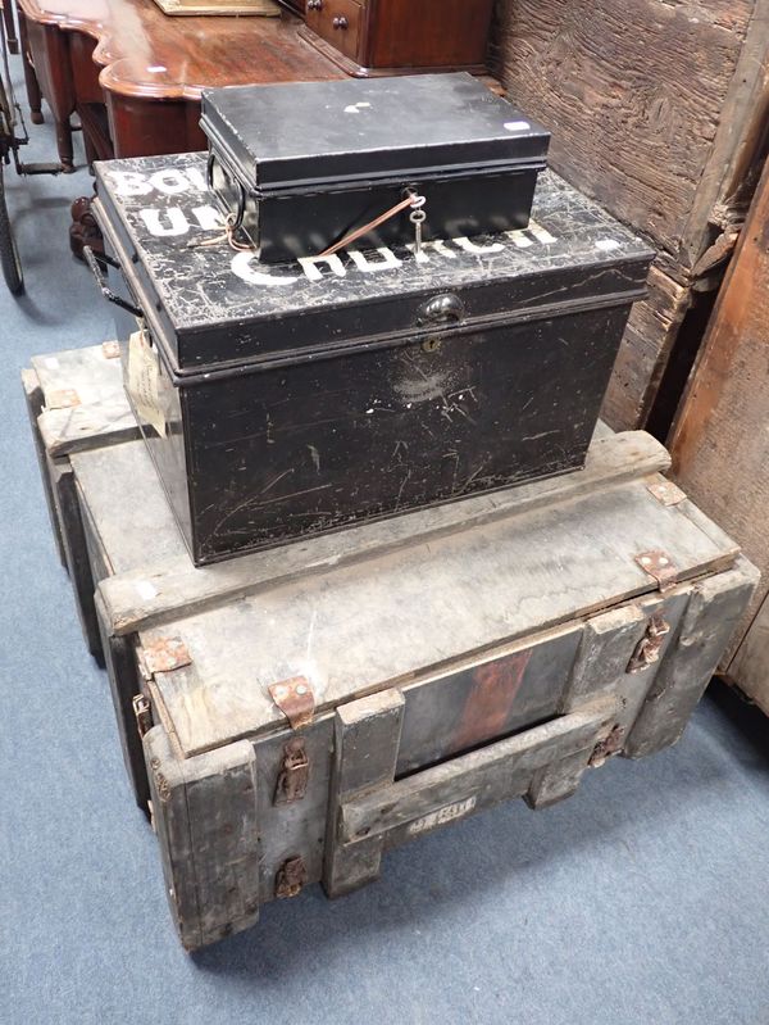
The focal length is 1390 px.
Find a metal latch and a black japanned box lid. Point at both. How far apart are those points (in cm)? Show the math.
Metal latch: pixel (292, 772), depth: about 152.8 cm
Black japanned box lid: pixel (367, 131), depth: about 150.6 cm
Offset across the image: about 70.2 cm
Depth offset = 152.8 - 150.6 = 2.2 cm
Straight-line distance = sqrt(offset across the image^2 + depth offset^2) = sqrt(70.2^2 + 2.2^2) = 70.2 cm
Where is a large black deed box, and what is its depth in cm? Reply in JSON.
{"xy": [355, 358], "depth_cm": 151.6}
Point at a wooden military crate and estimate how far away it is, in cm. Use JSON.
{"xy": [392, 665], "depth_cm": 154.1}
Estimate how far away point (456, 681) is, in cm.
158.4
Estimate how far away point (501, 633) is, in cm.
158.5
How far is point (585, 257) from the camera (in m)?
1.569
